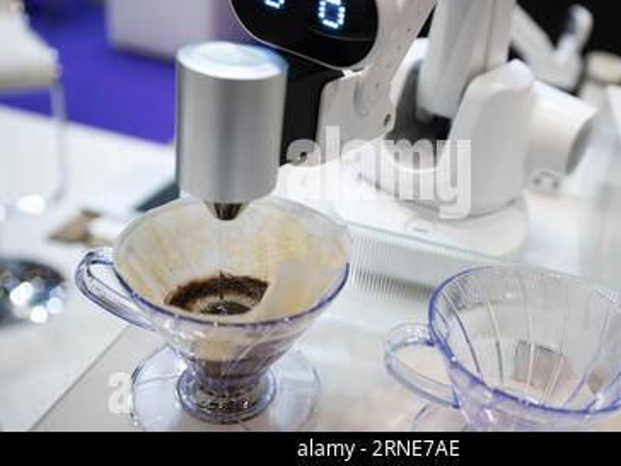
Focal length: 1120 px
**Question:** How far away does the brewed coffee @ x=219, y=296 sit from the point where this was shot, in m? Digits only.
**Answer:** 0.576

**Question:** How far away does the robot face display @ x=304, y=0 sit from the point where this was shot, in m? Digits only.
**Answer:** 0.523

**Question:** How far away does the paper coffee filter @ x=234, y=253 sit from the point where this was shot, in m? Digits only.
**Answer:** 0.596

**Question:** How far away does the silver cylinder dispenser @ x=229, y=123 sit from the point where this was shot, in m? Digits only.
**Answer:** 0.483

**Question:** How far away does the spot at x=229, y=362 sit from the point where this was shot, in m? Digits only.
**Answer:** 0.542

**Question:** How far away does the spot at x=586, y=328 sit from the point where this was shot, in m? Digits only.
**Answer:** 0.599

